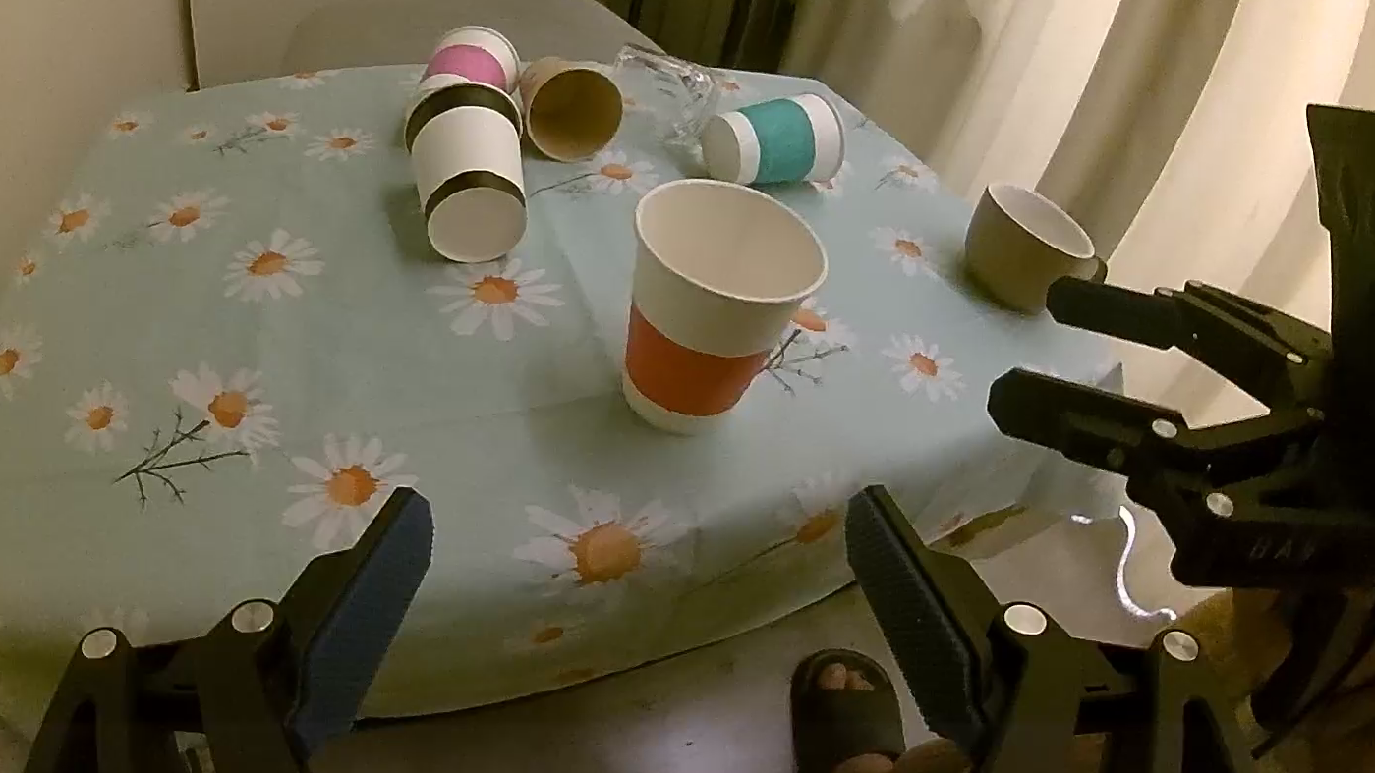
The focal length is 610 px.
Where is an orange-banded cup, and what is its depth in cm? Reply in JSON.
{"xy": [715, 307], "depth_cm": 20.2}
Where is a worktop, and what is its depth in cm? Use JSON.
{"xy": [248, 366], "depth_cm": 24.1}
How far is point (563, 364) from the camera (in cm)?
28.2
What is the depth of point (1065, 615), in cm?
69.5
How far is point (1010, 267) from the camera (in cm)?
37.6
